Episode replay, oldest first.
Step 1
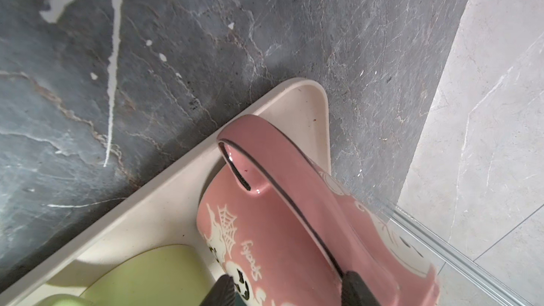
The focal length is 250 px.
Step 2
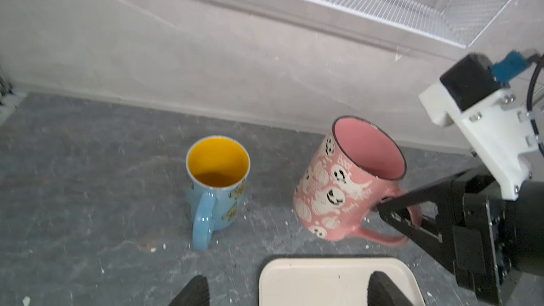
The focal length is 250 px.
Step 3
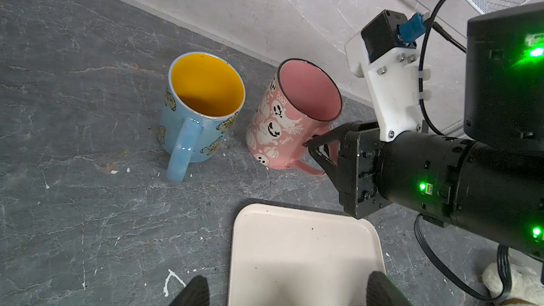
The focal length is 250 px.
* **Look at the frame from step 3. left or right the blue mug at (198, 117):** Left.
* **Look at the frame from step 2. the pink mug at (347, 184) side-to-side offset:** 0.056 metres to the right.
